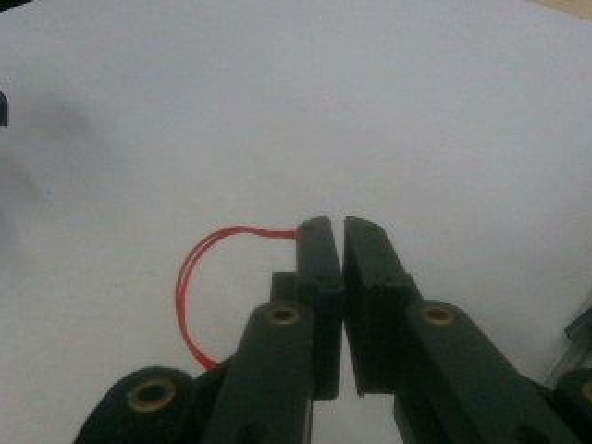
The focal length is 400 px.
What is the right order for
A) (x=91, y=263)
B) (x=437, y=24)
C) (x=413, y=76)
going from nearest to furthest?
(x=91, y=263), (x=413, y=76), (x=437, y=24)

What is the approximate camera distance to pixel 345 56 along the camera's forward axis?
0.301 m

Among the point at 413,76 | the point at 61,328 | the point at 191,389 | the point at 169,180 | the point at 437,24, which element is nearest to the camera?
the point at 191,389

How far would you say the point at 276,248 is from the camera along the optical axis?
0.208m

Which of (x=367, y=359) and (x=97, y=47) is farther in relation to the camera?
(x=97, y=47)

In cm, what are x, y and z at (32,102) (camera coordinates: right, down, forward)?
(-19.3, -8.7, 29.3)

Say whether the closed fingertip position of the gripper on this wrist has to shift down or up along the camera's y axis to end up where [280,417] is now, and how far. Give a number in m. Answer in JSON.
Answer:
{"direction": "down", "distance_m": 0.017}

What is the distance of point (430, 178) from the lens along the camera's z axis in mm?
228

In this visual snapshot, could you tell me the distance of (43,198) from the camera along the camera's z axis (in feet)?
0.784

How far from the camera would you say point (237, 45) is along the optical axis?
31.8cm

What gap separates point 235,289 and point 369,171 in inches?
4.03

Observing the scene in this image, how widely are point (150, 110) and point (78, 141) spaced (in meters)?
0.051

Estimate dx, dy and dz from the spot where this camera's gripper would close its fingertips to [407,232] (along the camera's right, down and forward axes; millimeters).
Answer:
(48, -1, 96)

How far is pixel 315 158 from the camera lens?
243mm

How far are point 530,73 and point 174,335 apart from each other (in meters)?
0.284

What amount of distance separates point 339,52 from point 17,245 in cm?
24.8

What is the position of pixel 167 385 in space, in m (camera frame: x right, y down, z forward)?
(-0.019, 0.024, 0.058)

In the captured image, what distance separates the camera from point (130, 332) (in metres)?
0.187

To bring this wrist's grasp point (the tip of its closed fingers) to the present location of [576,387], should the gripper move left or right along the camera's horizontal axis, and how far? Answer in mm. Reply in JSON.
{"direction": "right", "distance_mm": 30}

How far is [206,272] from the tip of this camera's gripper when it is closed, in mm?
107

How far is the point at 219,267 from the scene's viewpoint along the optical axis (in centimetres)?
20.4

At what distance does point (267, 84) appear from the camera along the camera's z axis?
0.287m

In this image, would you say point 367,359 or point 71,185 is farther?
point 71,185

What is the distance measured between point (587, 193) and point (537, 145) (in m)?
0.040

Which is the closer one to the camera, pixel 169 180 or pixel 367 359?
pixel 367 359

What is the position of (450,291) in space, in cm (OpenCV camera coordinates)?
(7.2, 3.3, 18.7)
